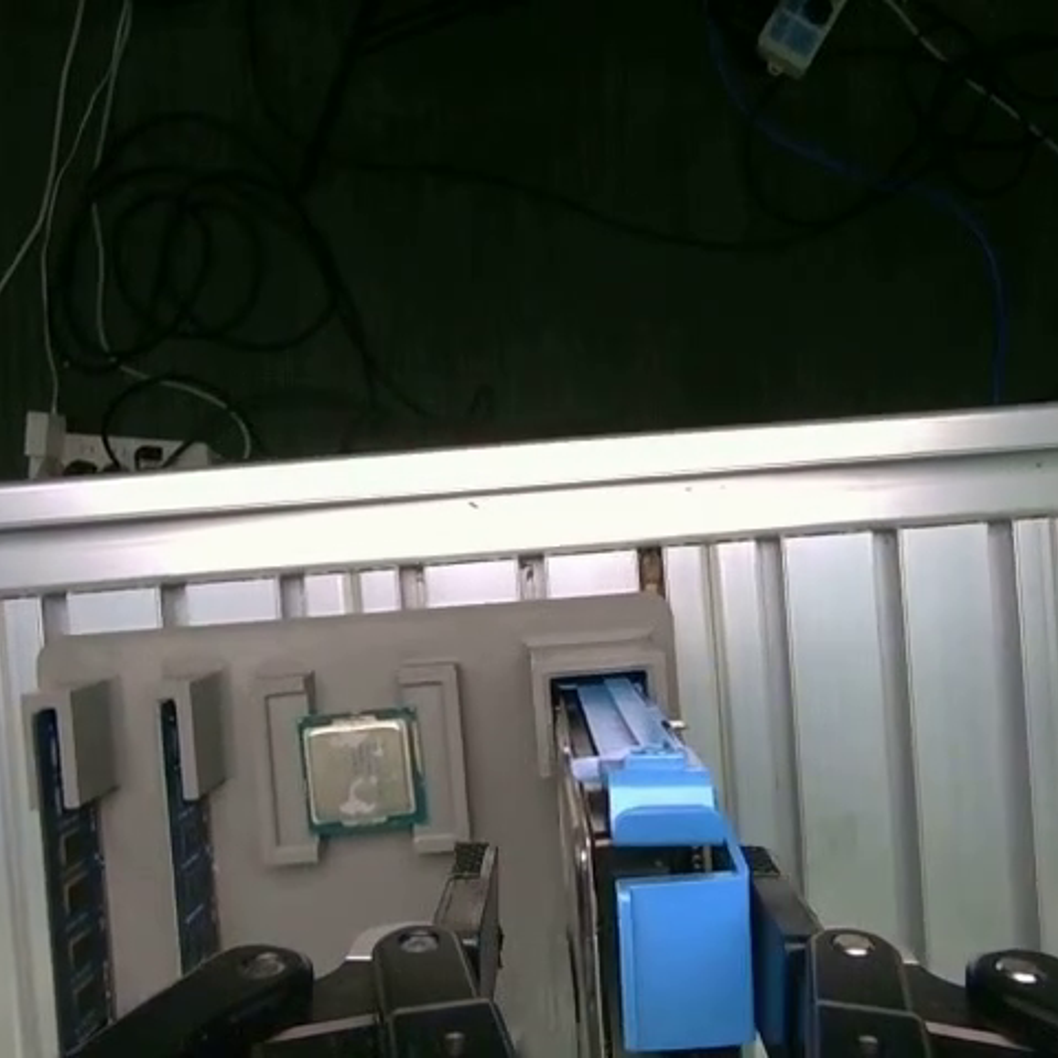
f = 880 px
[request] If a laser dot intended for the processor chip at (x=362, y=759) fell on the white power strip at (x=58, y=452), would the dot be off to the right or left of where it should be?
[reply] left
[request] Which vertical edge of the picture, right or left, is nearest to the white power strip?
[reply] left
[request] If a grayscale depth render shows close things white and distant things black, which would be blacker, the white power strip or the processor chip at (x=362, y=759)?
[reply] the white power strip
